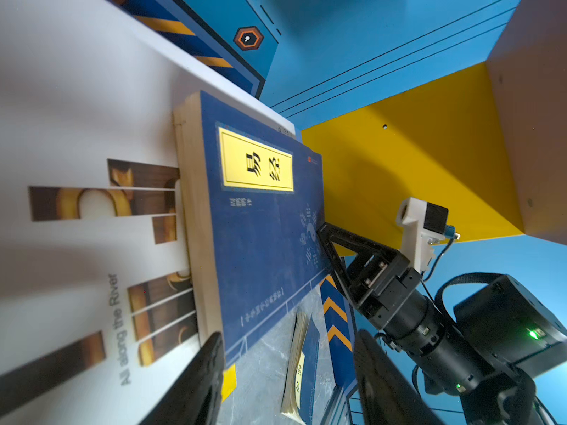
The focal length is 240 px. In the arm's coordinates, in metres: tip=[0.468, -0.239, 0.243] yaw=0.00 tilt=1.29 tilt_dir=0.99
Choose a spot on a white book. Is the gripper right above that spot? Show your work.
White book: pixel (69, 128)
Where the gripper would land: (183, 346)
Gap right in the image ≈ -0.073 m
Gap up in the image ≈ 0.070 m
Image right, in the arm's axes = (cos(yaw), sin(yaw)) = (cos(0.00), sin(0.00)) = (1.000, 0.000)
Image up, in the arm's axes = (-sin(yaw), cos(yaw)) = (0.000, 1.000)
Move = gap right × image right + gap up × image up = -0.073 × (1.000, 0.000) + 0.070 × (0.000, 1.000) = (-0.073, 0.070) m
New position = tip + move = (0.468, -0.239) + (-0.073, 0.070) = (0.395, -0.169) m
Length of the move = √((-0.073)² + 0.070²) = 0.101 m
Lined up (within 0.02 m)? 0.101 ≥ 0.02, so no
